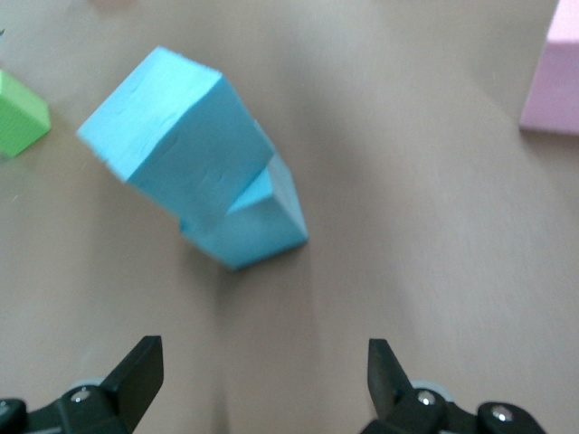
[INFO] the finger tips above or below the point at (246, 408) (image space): above
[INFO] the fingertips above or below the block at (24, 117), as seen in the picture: below
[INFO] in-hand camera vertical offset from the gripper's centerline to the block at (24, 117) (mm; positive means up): 149
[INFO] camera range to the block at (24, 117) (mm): 404
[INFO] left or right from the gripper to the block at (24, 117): left
